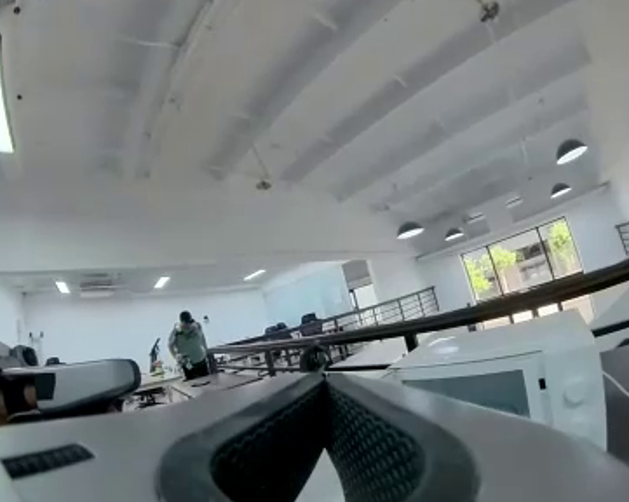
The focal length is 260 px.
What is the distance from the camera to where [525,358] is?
0.38 m

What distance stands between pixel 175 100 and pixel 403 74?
291.2 centimetres

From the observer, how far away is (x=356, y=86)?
3199 millimetres

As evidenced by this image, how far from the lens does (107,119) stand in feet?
7.74

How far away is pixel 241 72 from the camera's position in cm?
256.1

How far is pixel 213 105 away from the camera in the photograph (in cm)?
292.0

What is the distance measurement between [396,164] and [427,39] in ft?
8.75

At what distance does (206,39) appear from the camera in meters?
1.83

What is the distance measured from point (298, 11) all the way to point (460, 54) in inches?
87.20

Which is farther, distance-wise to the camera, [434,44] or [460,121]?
[460,121]

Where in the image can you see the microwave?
(511,370)

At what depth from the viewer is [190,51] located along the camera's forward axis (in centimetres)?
180.3

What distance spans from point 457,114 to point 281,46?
3.36 meters

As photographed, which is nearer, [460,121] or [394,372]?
[394,372]

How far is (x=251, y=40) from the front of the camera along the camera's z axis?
2.20m

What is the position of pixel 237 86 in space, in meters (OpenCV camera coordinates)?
(-0.917, -1.936, 2.740)

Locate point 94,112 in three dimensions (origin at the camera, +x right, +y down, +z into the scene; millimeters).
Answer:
(-2426, -1503, 2208)

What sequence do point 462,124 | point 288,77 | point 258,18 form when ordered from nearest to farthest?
point 258,18 → point 288,77 → point 462,124
